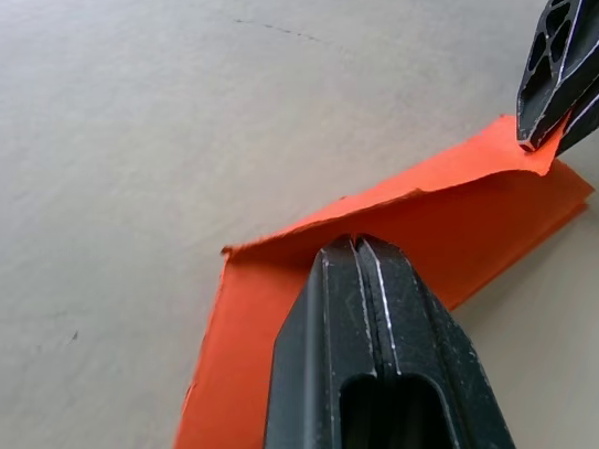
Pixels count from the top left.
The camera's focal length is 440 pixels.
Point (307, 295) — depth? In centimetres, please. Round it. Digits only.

7

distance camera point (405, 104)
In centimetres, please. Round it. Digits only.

14

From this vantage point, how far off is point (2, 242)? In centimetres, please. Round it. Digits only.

10

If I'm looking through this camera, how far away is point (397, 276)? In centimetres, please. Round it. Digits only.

7

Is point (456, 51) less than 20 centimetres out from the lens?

yes

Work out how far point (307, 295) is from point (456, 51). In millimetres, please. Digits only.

127

